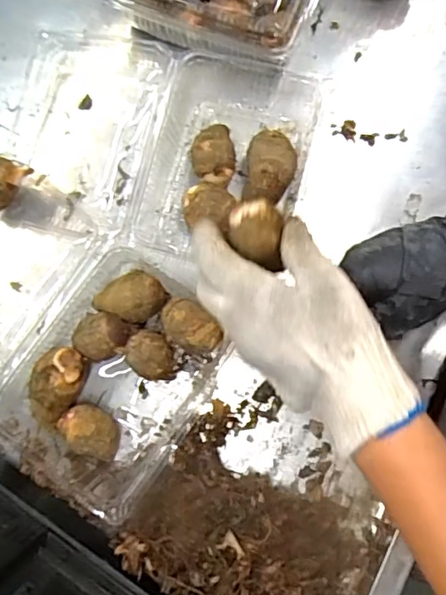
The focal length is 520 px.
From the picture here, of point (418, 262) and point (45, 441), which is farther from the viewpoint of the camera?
point (45, 441)

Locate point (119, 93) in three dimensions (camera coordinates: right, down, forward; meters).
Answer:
(-0.095, -0.187, 0.465)

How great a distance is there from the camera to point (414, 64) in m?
0.479

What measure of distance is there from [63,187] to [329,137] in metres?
0.244

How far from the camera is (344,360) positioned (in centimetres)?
28.4

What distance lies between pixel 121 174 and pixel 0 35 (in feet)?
0.610

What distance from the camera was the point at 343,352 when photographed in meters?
0.284

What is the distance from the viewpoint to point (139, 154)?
0.428 metres

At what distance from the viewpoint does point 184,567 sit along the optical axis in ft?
1.250

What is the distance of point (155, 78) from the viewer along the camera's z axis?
0.435m

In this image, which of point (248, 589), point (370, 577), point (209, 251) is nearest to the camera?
point (209, 251)

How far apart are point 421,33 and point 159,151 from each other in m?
0.278

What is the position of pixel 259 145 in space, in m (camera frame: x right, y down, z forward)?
(0.030, -0.125, 0.423)

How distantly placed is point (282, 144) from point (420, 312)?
0.180 meters

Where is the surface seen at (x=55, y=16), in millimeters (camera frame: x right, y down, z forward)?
(-161, -269, 481)

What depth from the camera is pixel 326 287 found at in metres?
0.300

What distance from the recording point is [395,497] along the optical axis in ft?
0.927

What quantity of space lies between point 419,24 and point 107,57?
293 mm

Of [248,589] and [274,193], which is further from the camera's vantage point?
[274,193]

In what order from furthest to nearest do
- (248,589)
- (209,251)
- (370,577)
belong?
(370,577), (248,589), (209,251)

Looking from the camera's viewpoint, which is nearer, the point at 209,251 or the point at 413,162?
the point at 209,251

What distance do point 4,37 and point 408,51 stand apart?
15.03 inches

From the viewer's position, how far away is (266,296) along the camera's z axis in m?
0.295
